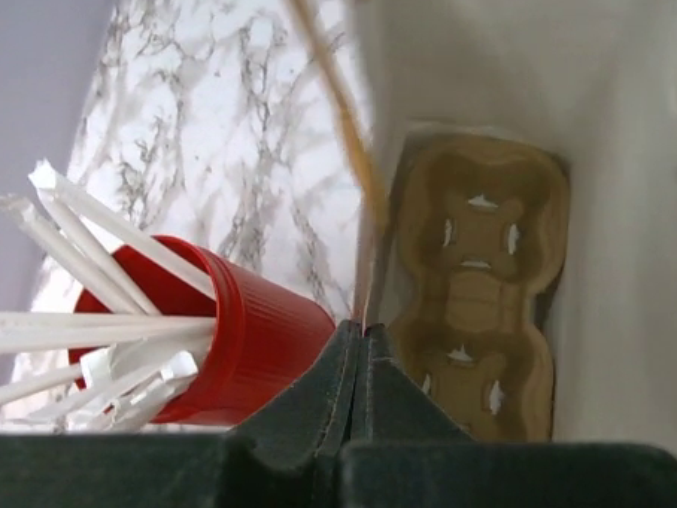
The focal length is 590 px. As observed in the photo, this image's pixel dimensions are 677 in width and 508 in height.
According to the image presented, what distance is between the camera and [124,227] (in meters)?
0.34

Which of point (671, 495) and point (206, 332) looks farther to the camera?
point (206, 332)

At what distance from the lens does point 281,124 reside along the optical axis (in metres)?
0.54

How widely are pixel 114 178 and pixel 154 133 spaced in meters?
0.06

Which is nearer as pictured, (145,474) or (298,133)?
(145,474)

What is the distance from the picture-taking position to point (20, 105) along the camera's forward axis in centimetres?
60.0

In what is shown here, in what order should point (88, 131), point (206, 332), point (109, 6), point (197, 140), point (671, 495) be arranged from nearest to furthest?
1. point (671, 495)
2. point (206, 332)
3. point (197, 140)
4. point (88, 131)
5. point (109, 6)

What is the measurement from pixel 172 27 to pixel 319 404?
0.63 m

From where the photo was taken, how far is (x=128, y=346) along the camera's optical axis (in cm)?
25.5

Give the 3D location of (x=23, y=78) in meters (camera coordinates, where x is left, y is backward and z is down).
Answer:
(0.310, -0.603, -0.173)

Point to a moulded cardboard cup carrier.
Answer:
(482, 291)

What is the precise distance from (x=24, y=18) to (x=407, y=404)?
0.66 meters

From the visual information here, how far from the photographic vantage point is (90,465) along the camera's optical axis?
3.4cm

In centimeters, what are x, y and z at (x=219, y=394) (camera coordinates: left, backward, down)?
(6.6, -33.1, 7.8)

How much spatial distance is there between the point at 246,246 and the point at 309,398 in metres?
0.42

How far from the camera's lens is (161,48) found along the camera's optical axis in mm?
634

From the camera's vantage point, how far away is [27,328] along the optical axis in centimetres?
33.2

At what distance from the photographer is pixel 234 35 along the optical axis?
1.952ft
